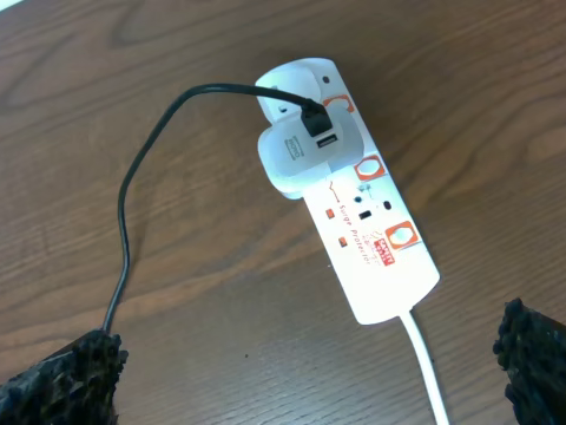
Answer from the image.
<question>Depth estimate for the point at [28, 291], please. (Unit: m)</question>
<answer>0.338</answer>
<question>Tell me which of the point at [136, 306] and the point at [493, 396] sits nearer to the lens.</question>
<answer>point at [493, 396]</answer>
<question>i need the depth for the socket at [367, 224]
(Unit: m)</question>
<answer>0.274</answer>
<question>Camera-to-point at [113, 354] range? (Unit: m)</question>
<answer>0.097</answer>
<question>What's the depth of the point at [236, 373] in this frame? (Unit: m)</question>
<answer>0.295</answer>
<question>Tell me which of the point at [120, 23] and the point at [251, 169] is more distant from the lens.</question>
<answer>point at [120, 23]</answer>
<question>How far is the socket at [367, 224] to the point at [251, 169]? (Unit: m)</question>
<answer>0.110</answer>
